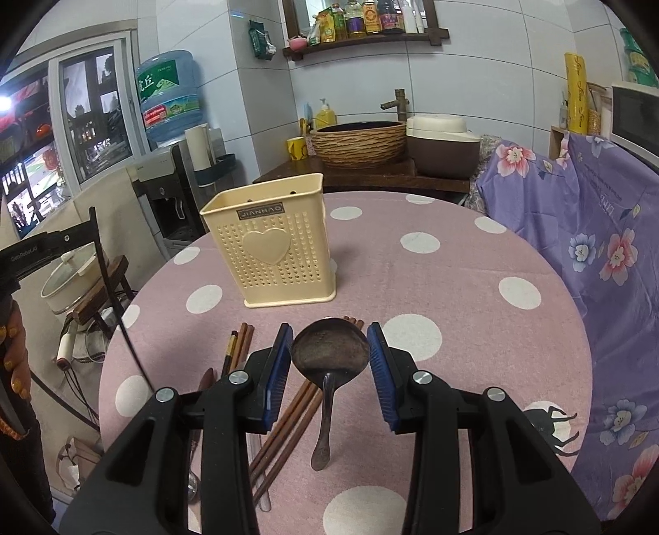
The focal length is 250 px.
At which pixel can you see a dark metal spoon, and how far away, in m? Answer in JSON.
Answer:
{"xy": [330, 350], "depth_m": 0.106}

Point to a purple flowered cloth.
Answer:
[597,231]

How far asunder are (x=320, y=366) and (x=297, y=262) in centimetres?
21.1

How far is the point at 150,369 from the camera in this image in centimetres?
26.8

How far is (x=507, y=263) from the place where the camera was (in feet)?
1.116

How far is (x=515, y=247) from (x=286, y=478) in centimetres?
48.1

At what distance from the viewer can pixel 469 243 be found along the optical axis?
398 mm

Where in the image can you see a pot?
(76, 276)

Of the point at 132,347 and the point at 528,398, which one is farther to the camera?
the point at 132,347

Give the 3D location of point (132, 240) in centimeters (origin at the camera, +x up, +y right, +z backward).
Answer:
(11.3, -90.3, -89.1)

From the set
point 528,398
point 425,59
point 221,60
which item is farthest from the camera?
point 425,59

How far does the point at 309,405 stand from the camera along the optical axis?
0.727 feet

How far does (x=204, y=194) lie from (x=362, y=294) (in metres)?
0.851

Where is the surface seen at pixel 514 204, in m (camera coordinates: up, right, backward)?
(0.175, 0.530, -0.571)

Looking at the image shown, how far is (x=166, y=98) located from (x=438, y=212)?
1.017 meters

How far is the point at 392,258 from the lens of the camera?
397mm

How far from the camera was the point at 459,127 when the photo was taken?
1.871 ft

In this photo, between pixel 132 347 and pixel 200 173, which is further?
pixel 200 173

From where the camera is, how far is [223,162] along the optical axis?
862 millimetres

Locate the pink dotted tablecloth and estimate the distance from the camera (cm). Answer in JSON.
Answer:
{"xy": [453, 264], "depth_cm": 36.3}

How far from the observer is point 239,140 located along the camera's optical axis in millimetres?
915
